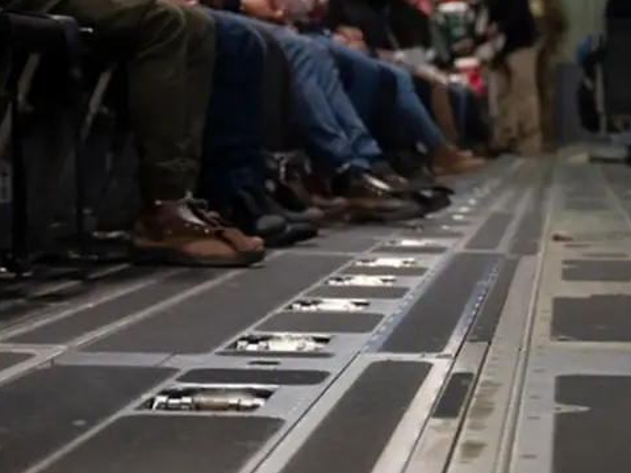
The breadth of the tan combat boot at <191, 238> is about 0.12 m.
